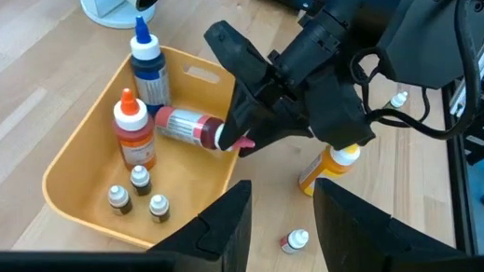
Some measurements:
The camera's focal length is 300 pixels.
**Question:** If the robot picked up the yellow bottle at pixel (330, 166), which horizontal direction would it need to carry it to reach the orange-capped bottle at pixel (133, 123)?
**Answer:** left

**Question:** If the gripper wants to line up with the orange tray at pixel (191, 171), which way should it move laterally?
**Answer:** left

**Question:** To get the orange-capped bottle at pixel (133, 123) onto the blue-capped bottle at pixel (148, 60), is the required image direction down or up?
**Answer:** up

